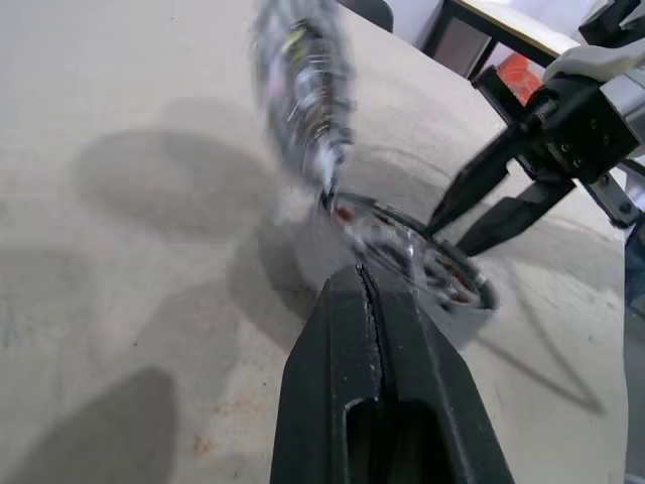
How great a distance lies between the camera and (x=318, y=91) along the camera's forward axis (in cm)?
15.5

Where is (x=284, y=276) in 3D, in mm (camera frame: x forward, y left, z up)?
(175, 18, -15)

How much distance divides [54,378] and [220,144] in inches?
5.99

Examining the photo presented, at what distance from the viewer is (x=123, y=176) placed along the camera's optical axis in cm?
18.5

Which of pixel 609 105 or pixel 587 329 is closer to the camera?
pixel 609 105

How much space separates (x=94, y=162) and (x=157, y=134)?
0.141 ft

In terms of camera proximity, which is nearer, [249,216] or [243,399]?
[243,399]

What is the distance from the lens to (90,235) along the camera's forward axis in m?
0.15

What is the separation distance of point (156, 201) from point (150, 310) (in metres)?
0.06

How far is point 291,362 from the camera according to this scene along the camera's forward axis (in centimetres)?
6.9

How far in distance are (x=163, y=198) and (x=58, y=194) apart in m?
0.04

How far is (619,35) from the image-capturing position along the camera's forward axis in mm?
201

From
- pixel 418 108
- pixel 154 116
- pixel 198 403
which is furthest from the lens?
pixel 418 108

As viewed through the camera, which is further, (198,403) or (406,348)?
(198,403)

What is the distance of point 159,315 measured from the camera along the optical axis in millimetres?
139

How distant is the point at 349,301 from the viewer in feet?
0.25

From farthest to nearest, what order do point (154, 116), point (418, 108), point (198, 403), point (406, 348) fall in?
point (418, 108), point (154, 116), point (198, 403), point (406, 348)

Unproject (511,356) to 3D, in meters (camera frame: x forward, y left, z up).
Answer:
(0.203, -0.096, -0.059)

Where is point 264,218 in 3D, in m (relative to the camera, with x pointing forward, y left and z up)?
(0.199, 0.030, 0.012)

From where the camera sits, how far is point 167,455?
108 mm

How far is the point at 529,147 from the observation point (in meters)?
0.20

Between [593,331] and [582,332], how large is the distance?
0.043 feet

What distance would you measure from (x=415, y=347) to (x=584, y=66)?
19.4 centimetres
